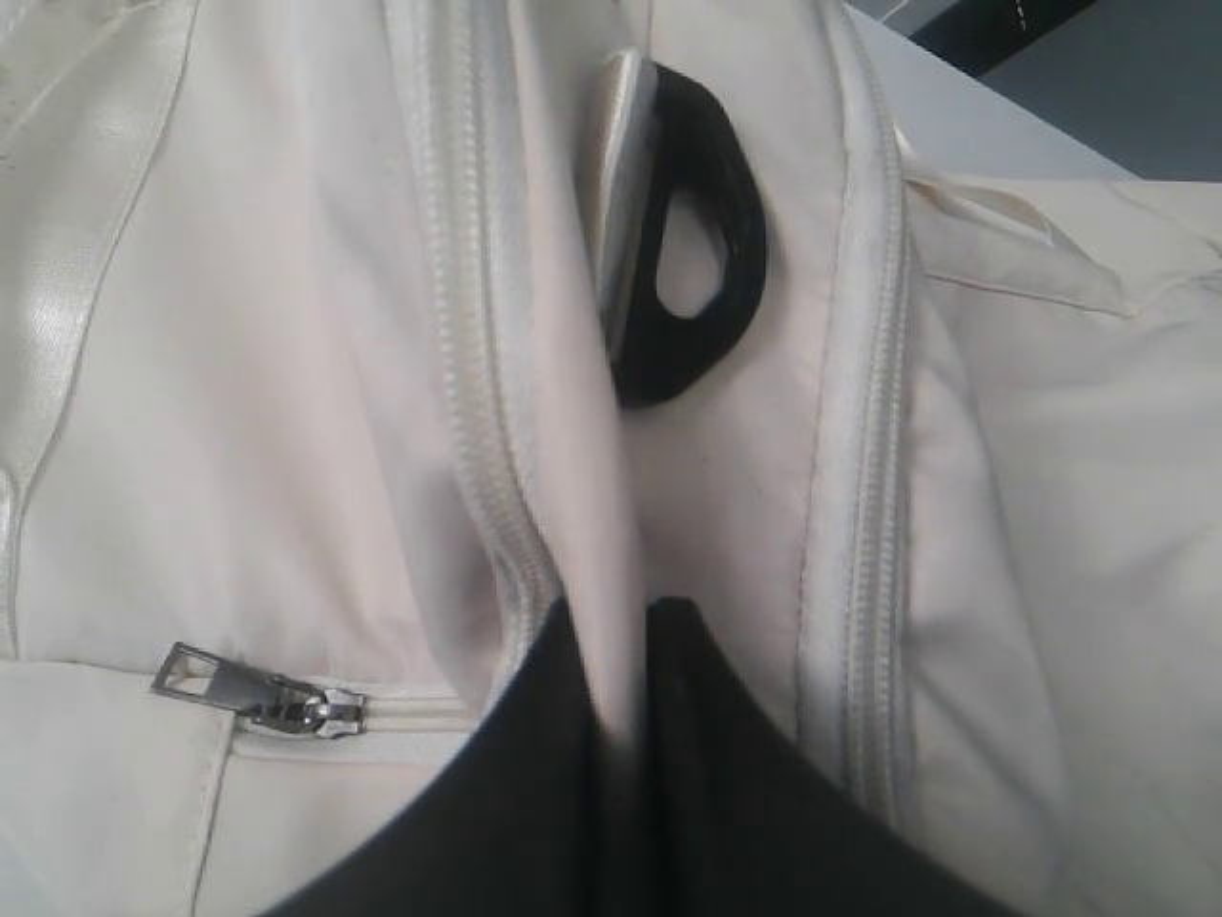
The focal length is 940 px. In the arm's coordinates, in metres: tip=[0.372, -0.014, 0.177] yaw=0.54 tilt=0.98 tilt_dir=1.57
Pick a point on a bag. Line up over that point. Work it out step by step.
Bag: pixel (312, 430)
Going straight down, the gripper lands at: (313, 737)
Error right in the picture ≈ -0.006 m
Error up in the picture ≈ 0.069 m
Picture right, in the arm's axes = (cos(yaw), sin(yaw)) = (cos(0.54), sin(0.54)) = (0.858, 0.514)
Picture up, in the arm's axes = (-sin(yaw), cos(yaw)) = (-0.514, 0.858)
Move = error right * picture right + error up * picture up = -0.006 * (0.858, 0.514) + 0.069 * (-0.514, 0.858) = (-0.041, 0.056) m
Target = tip + move = (0.372, -0.014) + (-0.041, 0.056) = (0.331, 0.042) m
Length of the move = sqrt((-0.041)^2 + 0.056^2) = 0.069 m
Lined up before the move (within 0.02 m)? 0.069 >= 0.02, so no
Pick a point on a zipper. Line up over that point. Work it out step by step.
Zipper: pixel (270, 702)
Going straight down, the gripper lands at: (313, 737)
Error right in the picture ≈ -0.008 m
Error up in the picture ≈ 0.007 m
Picture right, in the arm's axes = (cos(yaw), sin(yaw)) = (cos(0.54), sin(0.54)) = (0.858, 0.514)
Picture up, in the arm's axes = (-sin(yaw), cos(yaw)) = (-0.514, 0.858)
Move = error right * picture right + error up * picture up = -0.008 * (0.858, 0.514) + 0.007 * (-0.514, 0.858) = (-0.010, 0.002) m
Target = tip + move = (0.372, -0.014) + (-0.010, 0.002) = (0.362, -0.012) m
Length of the move = sqrt((-0.010)^2 + 0.002^2) = 0.010 m
Lined up before the move (within 0.02 m)? 0.010 < 0.02, so yes
